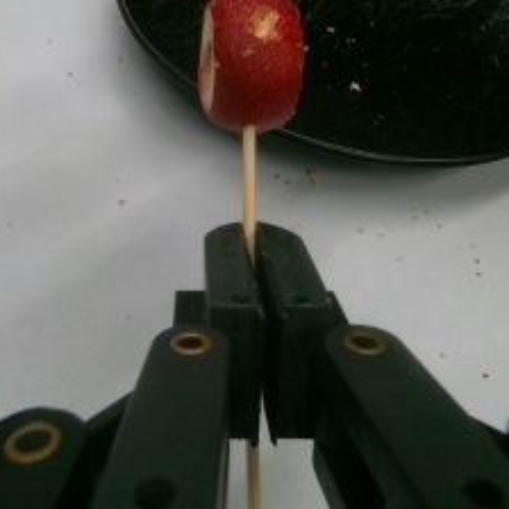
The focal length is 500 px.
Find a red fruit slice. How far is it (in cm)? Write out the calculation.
Position in the image: (253, 37)
Endpoints: (201, 60), (303, 60)
Size in the image = 303 - 201 = 102 px
Actual size ≈ 2.0 cm
Depth = focal length · actual size / size in the image = 500 · 2.0 / 102 = 9.8 cm
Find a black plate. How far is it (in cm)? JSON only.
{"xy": [446, 67], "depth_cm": 21.7}
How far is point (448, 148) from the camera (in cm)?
17.3
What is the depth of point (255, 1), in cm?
9.4
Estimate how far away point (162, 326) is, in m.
0.146
